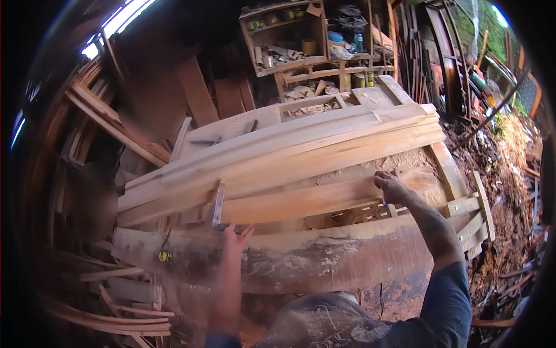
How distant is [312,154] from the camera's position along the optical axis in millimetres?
694

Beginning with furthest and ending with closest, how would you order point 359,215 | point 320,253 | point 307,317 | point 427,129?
point 359,215 > point 427,129 > point 320,253 > point 307,317

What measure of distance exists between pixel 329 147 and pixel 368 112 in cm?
23.2

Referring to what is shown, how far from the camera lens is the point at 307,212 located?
66.6 centimetres

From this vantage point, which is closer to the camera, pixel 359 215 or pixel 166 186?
pixel 166 186

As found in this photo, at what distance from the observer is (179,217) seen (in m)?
0.858

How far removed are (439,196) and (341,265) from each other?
1.816ft

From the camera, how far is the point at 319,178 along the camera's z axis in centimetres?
74.7

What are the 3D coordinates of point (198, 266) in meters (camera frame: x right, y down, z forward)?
(-0.336, 0.345, 0.587)

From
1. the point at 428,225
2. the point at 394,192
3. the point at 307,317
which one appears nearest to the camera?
the point at 307,317

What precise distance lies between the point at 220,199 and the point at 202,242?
202 millimetres

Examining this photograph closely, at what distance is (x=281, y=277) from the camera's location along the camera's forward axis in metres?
0.535

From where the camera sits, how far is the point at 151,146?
1.887 meters

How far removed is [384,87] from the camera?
0.939 m

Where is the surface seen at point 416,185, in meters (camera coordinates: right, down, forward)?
(0.493, 0.024, 0.523)

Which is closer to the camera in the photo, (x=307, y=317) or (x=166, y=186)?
(x=307, y=317)

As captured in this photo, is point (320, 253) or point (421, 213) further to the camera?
point (320, 253)

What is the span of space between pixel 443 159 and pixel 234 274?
39.81 inches

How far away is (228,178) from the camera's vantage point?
721 mm

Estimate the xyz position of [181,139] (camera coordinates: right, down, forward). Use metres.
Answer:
(-0.734, -0.286, 1.109)

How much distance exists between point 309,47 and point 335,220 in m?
1.545

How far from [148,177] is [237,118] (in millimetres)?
672

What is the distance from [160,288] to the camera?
1.925 ft
